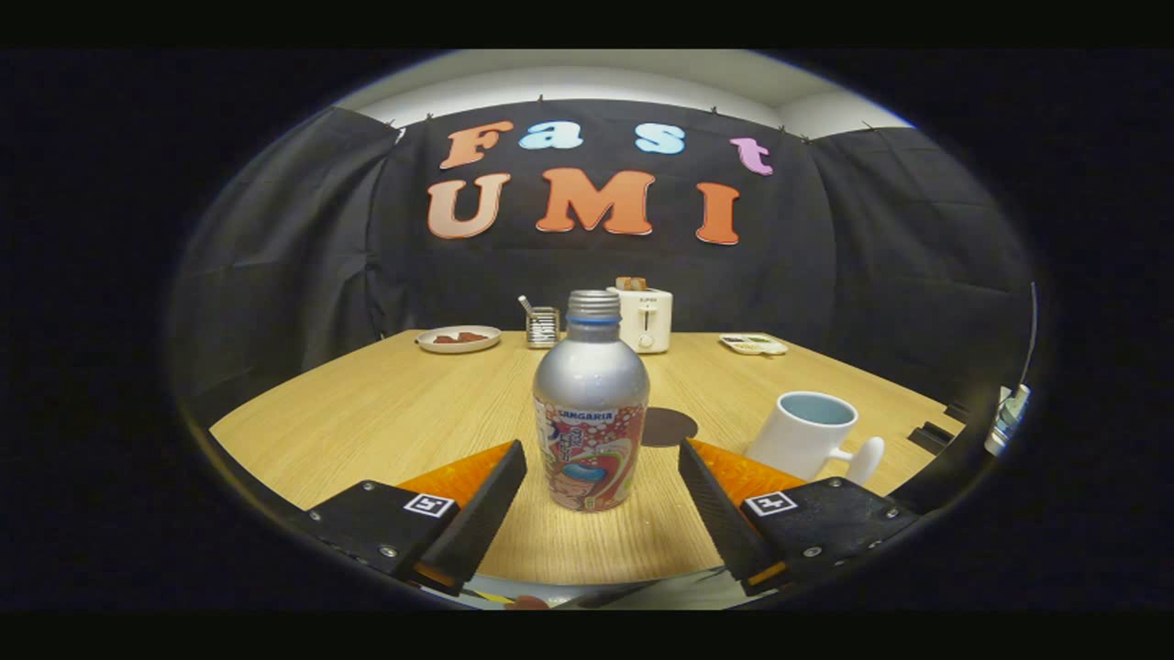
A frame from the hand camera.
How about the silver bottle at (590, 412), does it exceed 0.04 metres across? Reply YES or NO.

YES

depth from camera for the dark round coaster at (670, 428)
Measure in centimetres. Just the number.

31.1

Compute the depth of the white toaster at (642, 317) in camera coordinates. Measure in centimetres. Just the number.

61.9

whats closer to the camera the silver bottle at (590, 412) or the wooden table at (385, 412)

silver bottle

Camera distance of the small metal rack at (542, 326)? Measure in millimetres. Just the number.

649

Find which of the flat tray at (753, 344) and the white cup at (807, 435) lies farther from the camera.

flat tray

